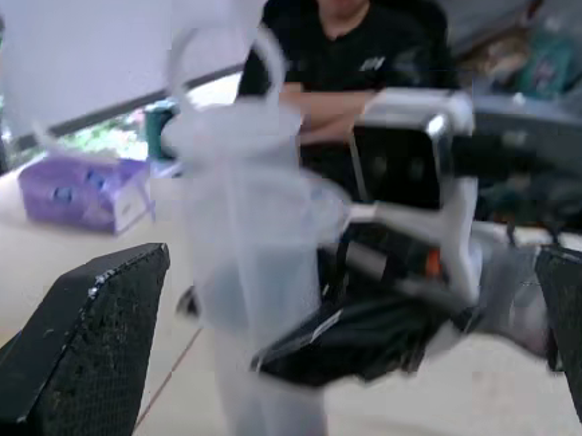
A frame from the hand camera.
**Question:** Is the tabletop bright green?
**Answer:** No, the tabletop is a pale, whitish colour.

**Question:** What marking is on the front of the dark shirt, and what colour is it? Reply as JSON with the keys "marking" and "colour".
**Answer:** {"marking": "small logo", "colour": "white"}

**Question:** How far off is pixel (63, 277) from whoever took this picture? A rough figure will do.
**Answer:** About 8 cm

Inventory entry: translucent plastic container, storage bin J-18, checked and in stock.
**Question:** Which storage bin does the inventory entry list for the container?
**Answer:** The entry lists storage bin J-18.

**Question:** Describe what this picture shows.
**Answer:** A blurry view across a pale table shows a black and white robot arm with its gripper by a translucent plastic container, with a purple and white package to the left and someone sitting behind.

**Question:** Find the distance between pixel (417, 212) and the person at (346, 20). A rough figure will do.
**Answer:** About 107 cm

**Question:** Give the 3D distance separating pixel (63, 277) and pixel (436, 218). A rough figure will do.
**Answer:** About 18 cm

